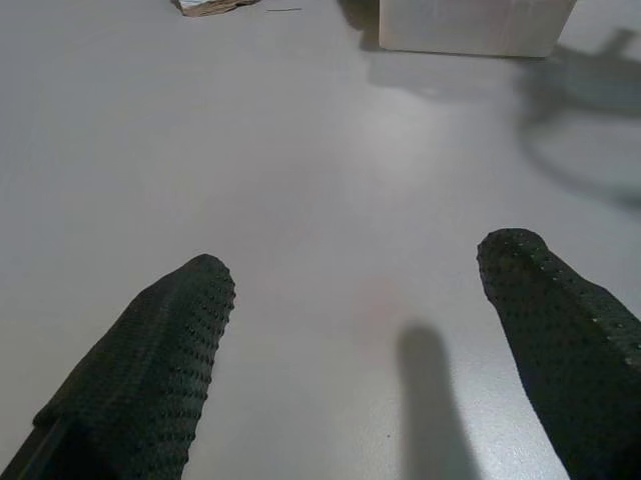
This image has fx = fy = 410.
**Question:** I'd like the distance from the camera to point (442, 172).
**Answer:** 6.7 inches

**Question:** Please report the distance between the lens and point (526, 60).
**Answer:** 8.8 inches

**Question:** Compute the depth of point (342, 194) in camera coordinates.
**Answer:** 6.5 inches

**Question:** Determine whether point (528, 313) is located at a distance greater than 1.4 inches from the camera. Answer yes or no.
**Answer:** yes

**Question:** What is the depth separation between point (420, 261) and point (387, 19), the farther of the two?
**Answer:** 3.7 inches

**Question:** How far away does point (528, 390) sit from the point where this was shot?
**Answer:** 3.1 inches

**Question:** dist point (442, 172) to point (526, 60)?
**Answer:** 4.2 inches

